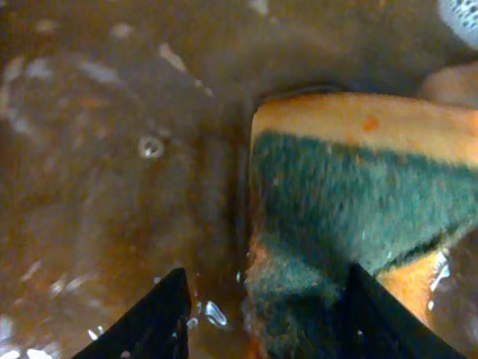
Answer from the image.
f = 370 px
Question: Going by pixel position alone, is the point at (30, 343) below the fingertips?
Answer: Yes

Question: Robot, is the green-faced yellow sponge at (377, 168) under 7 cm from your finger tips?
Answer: Yes

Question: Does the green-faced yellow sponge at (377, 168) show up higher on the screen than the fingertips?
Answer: Yes

